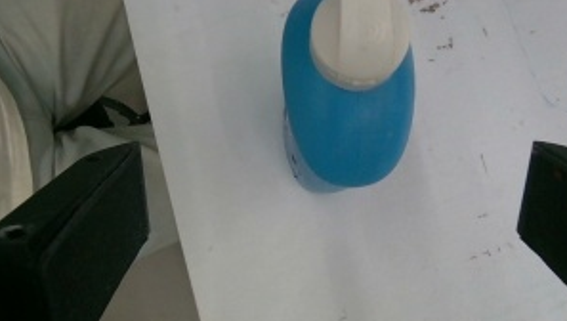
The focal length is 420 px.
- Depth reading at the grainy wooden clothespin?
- no grainy wooden clothespin in view
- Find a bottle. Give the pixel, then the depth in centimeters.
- (346, 117), 15.0 cm
